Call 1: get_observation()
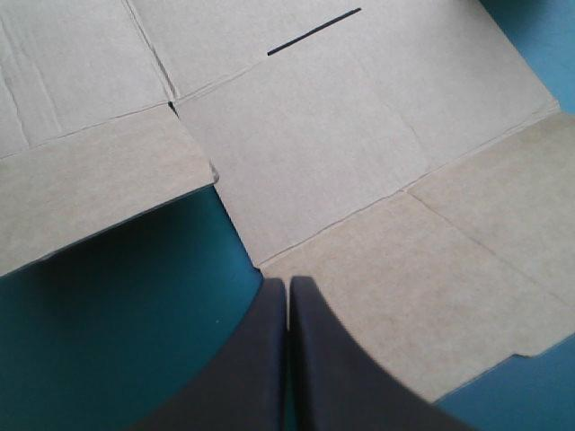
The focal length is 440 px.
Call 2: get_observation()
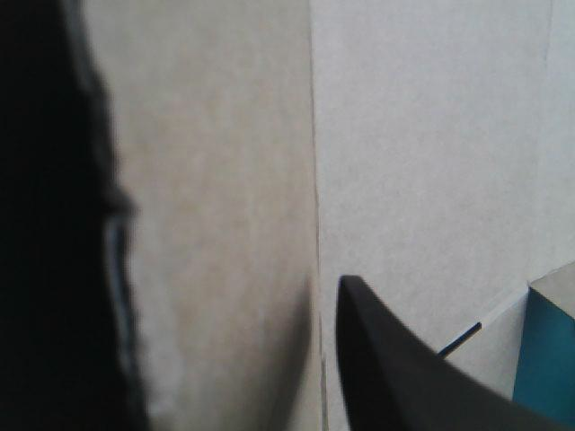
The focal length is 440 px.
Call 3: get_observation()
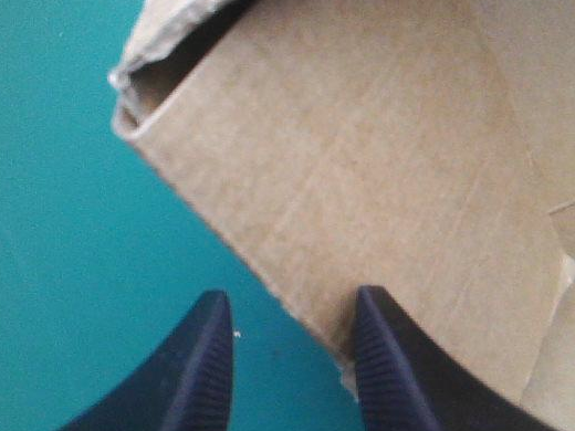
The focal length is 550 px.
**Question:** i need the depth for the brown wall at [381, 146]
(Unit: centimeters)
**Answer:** I'd estimate 14.2 cm.

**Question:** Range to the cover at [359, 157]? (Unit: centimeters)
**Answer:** That's 13.4 cm.

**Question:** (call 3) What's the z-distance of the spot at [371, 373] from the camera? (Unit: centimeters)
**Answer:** I'd estimate 10.3 cm.

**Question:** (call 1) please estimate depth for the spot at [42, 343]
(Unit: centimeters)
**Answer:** Maybe 20.6 cm.

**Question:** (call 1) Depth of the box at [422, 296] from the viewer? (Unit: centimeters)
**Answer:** It's roughly 20.6 cm from the lens.

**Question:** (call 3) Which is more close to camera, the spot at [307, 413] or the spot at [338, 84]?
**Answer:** It looks like the spot at [338, 84] is nearer.

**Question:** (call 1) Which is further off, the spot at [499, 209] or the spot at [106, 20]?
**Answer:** The spot at [106, 20], by depth.

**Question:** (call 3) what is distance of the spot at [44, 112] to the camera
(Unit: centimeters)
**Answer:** Approximately 31.9 cm.

